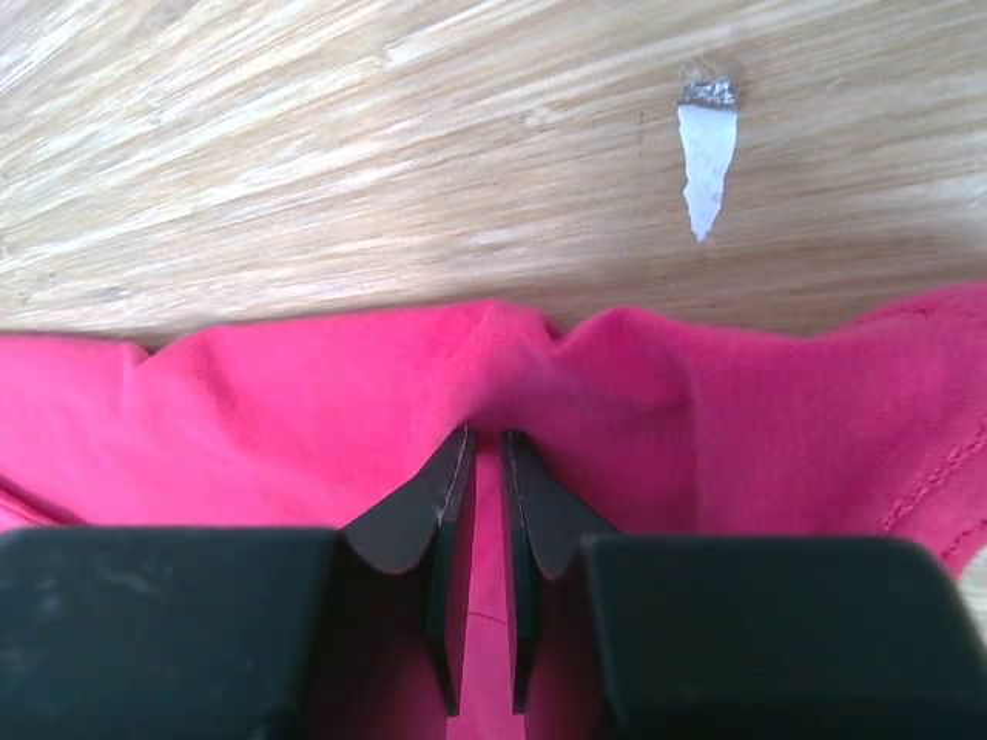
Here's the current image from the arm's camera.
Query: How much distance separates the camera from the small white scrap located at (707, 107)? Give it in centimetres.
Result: 10.6
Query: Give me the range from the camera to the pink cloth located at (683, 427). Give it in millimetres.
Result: 124
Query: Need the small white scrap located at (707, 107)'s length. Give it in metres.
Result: 0.026
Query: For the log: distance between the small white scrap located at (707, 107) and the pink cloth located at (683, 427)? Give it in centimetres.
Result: 6.1
